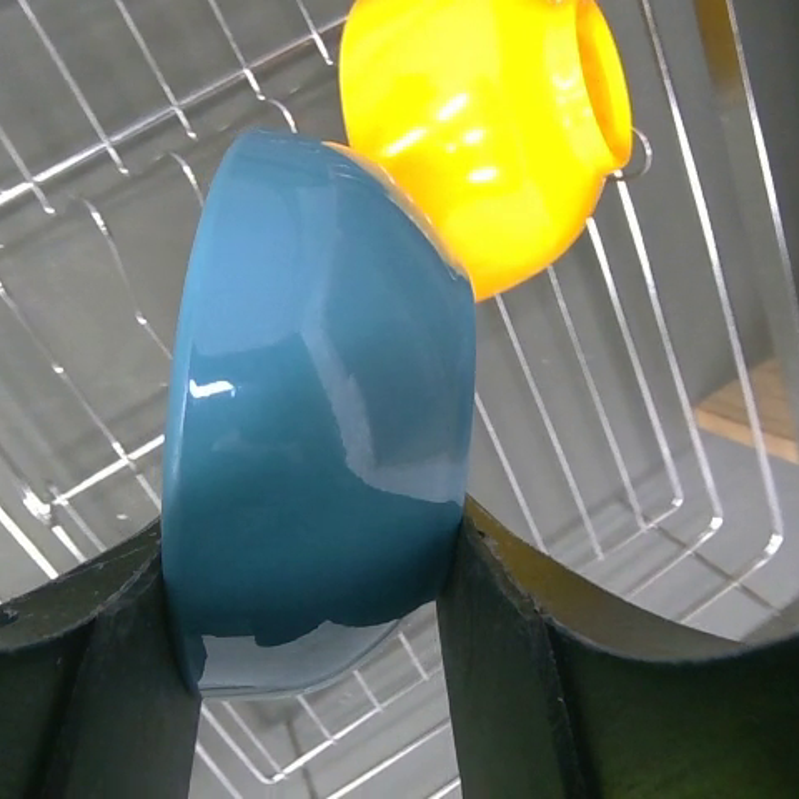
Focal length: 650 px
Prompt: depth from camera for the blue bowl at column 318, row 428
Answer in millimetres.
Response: Roughly 91 mm

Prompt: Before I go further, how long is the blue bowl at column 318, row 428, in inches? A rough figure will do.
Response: Roughly 4 in

